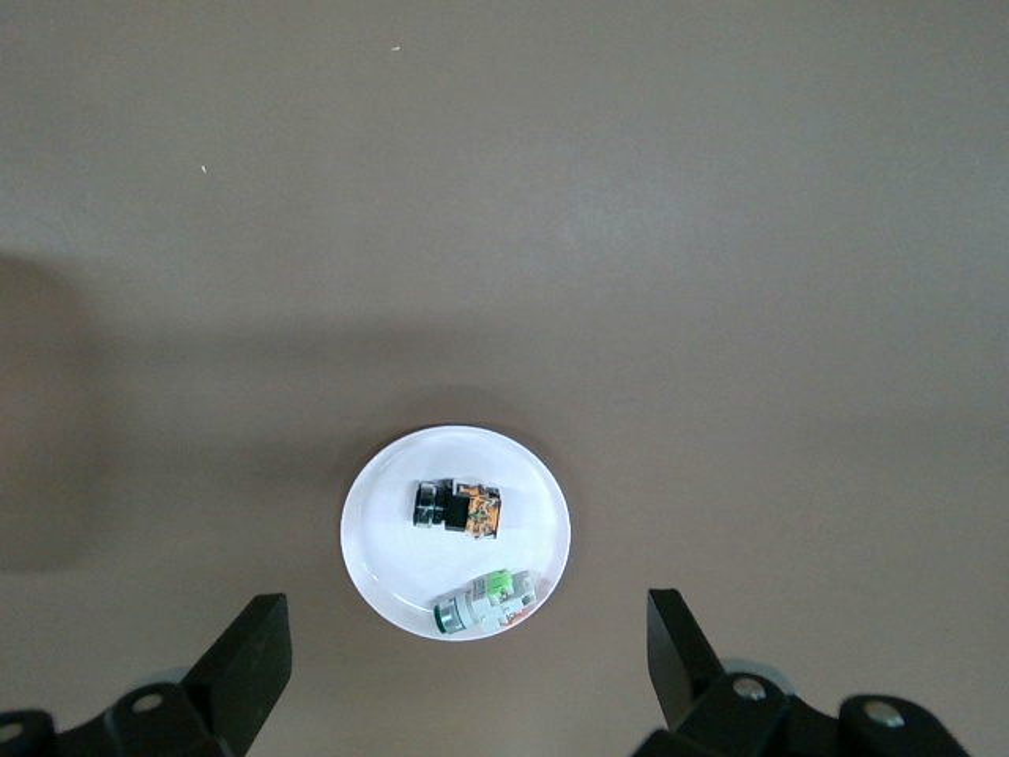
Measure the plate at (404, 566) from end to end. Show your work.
Physical size ≈ 18.4 cm
Opposite edges: (341, 533), (569, 533)
Size in the image = 569 - 341 = 228 px
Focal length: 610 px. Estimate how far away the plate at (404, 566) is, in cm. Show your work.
Distance from the camera = focal length · physical size / size in the image = 610 · 18.4 / 228 = 49.2 cm
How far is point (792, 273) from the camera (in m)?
0.48
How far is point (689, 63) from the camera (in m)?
0.45
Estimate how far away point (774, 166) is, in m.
0.47
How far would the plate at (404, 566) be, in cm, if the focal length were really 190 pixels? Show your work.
Distance from the camera = focal length · physical size / size in the image = 190 · 18.4 / 228 = 15.3 cm
